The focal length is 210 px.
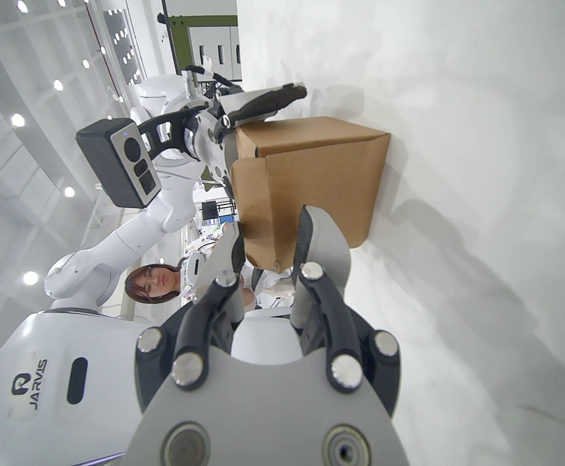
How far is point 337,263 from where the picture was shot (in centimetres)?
8.9

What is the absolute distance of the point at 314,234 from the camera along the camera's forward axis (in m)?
0.093

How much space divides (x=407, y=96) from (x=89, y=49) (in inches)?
282.96

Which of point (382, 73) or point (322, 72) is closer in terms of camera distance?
point (382, 73)

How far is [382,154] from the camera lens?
0.418ft

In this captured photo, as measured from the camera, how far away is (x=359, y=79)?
13.7 cm

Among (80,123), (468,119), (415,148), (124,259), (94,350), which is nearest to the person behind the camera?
(468,119)

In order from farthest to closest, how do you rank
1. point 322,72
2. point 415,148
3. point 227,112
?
point 322,72 > point 227,112 > point 415,148

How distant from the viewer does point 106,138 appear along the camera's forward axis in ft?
0.434

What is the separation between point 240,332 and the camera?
48.0cm

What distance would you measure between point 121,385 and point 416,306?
18.70 inches

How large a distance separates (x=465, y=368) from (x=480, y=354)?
0.016 meters

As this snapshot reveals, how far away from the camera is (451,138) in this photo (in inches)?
3.51

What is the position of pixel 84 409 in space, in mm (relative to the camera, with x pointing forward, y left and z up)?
(284, 307, -299)

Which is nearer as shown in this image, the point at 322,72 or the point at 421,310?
the point at 421,310

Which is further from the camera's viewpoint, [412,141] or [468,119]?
[412,141]

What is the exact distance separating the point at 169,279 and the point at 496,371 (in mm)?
1093

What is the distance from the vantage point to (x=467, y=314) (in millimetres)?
96

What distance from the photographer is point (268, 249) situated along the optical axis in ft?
0.433

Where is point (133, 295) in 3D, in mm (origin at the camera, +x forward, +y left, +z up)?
(908, 661, -342)

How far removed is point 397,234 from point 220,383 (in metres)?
0.126

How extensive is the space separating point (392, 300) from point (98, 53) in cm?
741.0

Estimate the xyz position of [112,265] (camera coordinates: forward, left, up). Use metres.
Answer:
(0.498, 0.414, -0.114)
